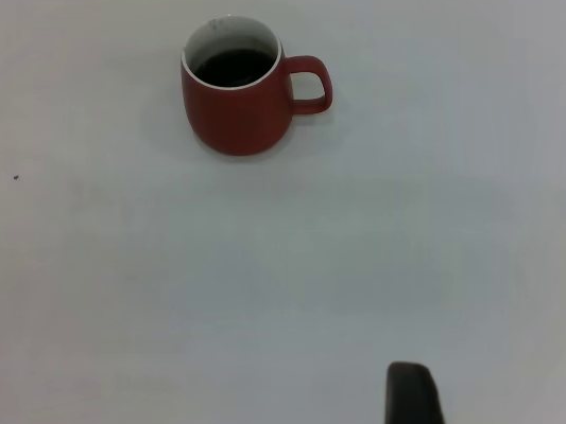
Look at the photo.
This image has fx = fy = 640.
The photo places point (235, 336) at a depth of 48.6 centimeters.
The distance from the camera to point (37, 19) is 65.8 centimeters.
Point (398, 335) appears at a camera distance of 48.6 centimeters.
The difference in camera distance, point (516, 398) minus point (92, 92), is -14.8 centimeters.
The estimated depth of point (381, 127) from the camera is 58.8 centimeters.
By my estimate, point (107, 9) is 66.5 centimeters from the camera.
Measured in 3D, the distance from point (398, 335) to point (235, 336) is 12.4 centimeters.
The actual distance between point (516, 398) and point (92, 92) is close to 44.7 centimeters.
